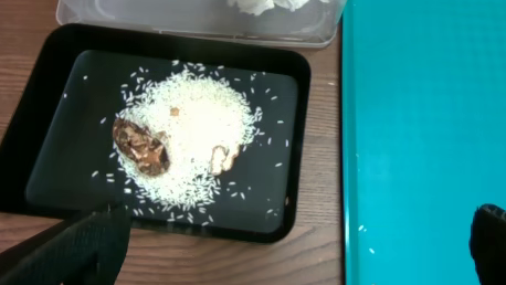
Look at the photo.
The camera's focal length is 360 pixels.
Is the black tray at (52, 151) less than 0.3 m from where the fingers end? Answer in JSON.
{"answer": false}
